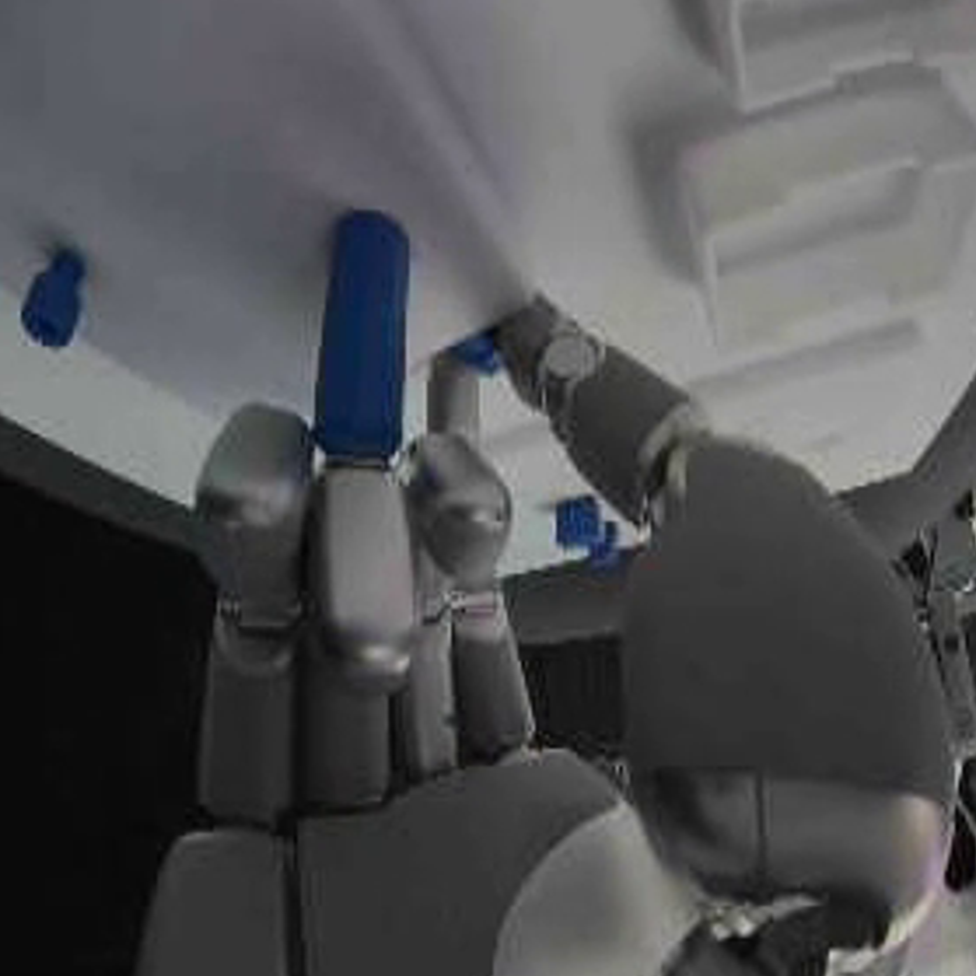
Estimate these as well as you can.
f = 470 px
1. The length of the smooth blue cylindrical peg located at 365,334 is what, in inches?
About 1.7 inches
